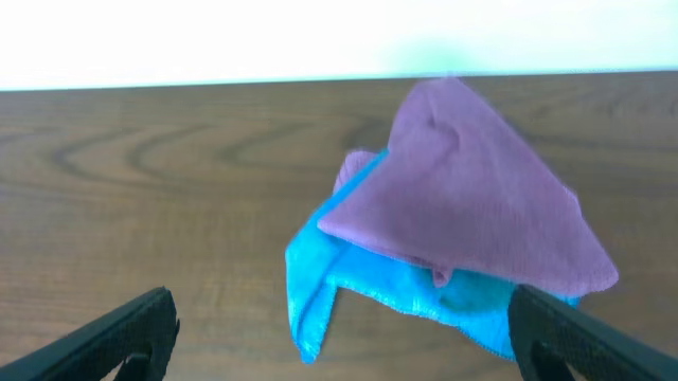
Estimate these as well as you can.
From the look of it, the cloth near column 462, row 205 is 26.6 centimetres from the camera.
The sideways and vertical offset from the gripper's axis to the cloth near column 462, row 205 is 9.7 centimetres to the right and 5.1 centimetres down.
